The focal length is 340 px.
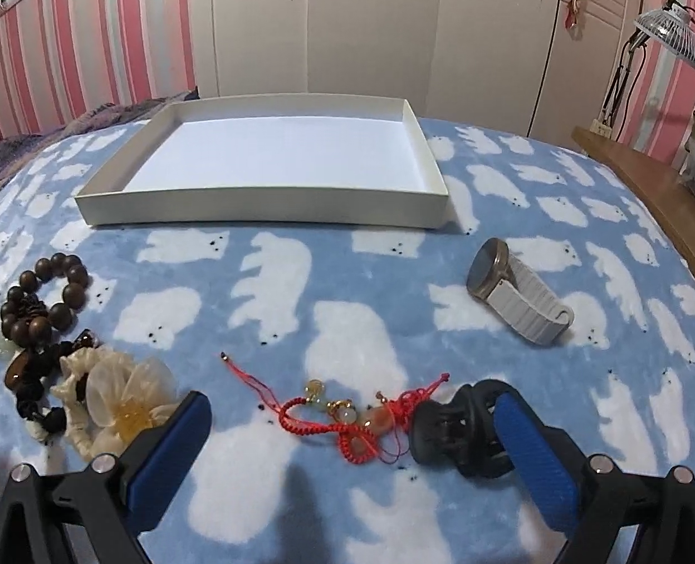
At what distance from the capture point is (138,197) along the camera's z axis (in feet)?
0.786

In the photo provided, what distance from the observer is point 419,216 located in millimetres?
261

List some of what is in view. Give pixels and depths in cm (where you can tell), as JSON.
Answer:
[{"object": "empty white tray", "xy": [261, 203], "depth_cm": 25.1}, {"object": "lamp", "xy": [668, 31]}, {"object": "white-strapped watch", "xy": [517, 291]}, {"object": "red cord bracelet", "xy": [344, 417]}]

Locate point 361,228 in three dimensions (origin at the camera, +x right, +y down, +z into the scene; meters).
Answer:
(0.011, -0.042, 0.267)

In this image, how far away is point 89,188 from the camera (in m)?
0.254

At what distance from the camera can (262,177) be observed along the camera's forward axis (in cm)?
31.3

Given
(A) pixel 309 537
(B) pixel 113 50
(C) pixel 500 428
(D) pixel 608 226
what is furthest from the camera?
(B) pixel 113 50

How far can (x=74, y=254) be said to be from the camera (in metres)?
0.236

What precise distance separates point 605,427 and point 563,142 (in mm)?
1300

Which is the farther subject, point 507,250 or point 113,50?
point 113,50

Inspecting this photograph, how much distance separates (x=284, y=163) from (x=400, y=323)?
0.215 m

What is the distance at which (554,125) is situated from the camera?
1.018 m

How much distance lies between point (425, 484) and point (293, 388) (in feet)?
0.278

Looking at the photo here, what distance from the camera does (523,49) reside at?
0.837 metres

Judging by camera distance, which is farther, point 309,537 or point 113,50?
point 113,50

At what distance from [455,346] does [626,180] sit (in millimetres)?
535

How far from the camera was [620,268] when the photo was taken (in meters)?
0.254

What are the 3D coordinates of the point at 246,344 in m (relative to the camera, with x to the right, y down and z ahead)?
(-0.059, 0.036, 0.191)
